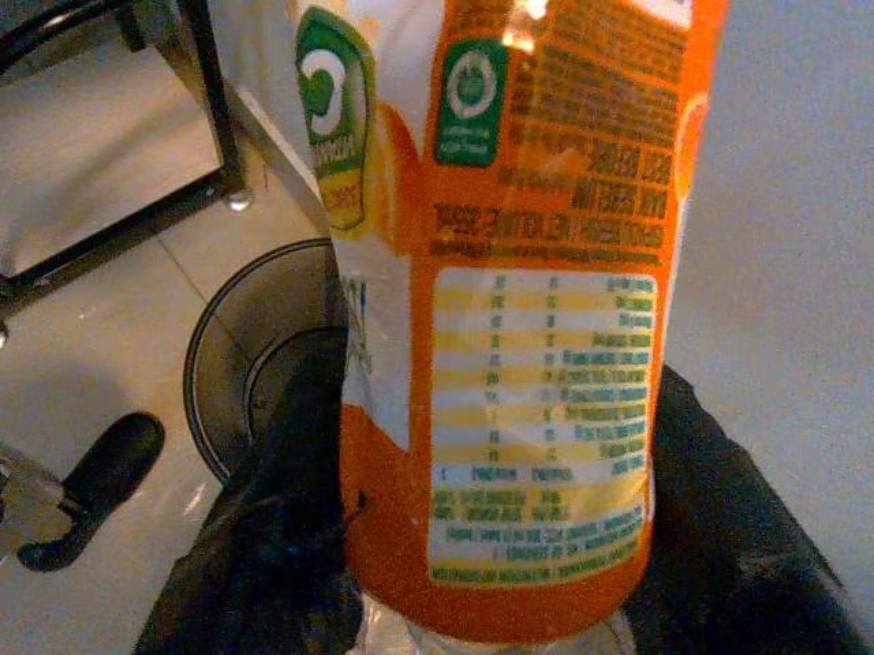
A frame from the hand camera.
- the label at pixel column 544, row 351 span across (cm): 2.4
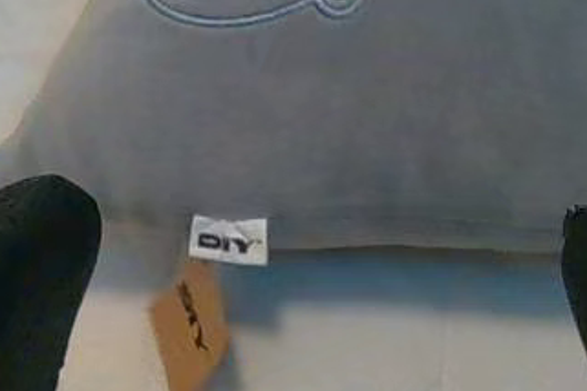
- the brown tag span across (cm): 2.9
